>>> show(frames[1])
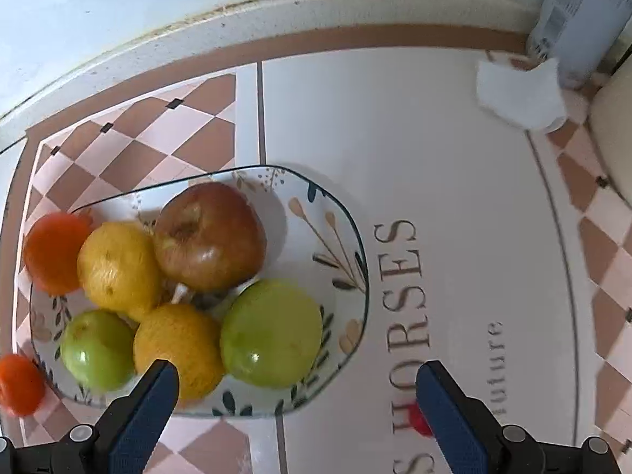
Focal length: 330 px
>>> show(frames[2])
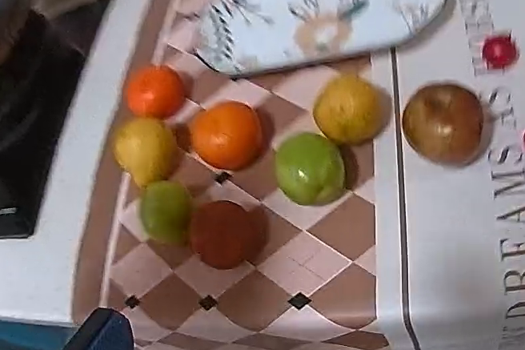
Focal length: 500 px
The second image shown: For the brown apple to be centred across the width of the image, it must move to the left.
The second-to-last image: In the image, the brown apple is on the left.
